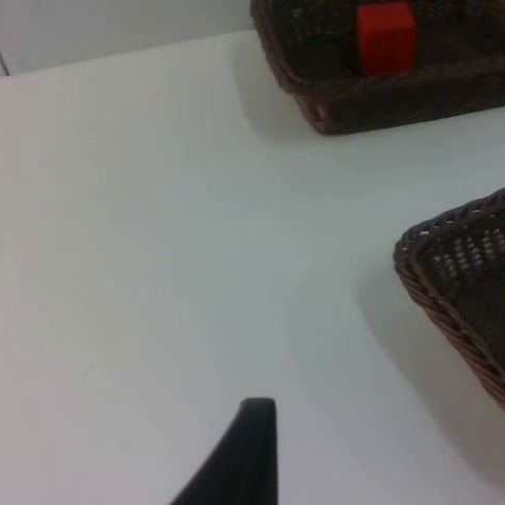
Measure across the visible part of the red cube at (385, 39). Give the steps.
Real span ≈ 5.6 cm
Edges: (357, 41), (415, 37)
Span in pixels = √((415 - 357)² + (41 - 37)²) = 58 px
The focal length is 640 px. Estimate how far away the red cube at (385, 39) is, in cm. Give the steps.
Distance = focal length · real span / span in pixels = 640 · 5.6 / 58 = 61.8 cm
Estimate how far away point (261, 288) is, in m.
0.503
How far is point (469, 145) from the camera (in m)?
0.605
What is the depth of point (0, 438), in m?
0.429
